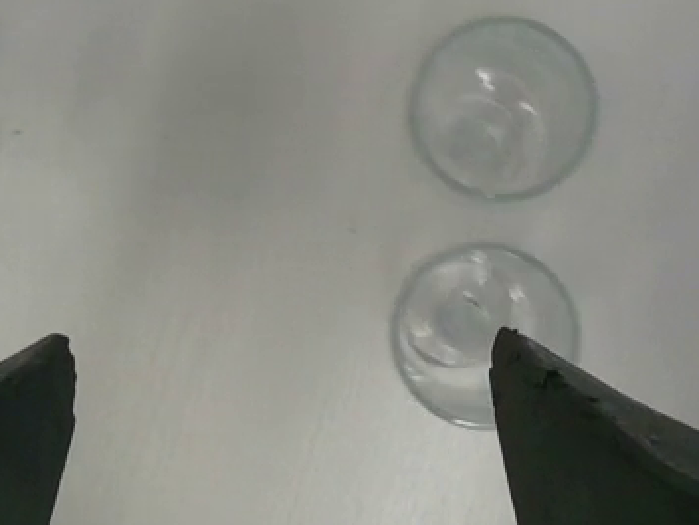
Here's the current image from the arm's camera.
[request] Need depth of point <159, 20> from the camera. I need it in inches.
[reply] 15.7in.
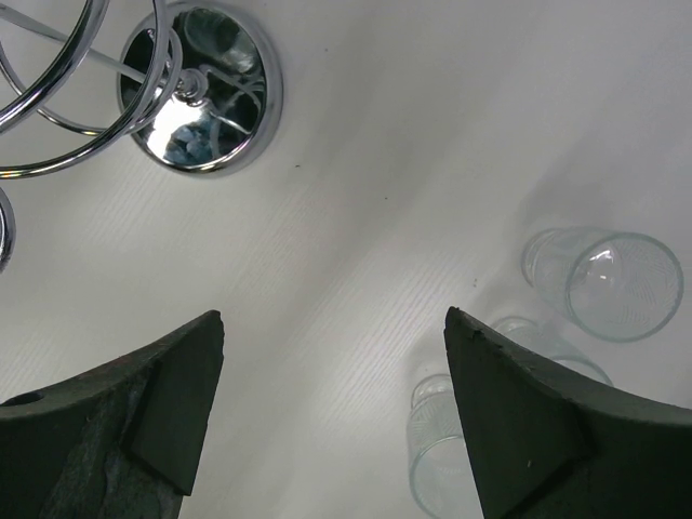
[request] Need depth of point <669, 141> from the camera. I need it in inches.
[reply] 13.2in.
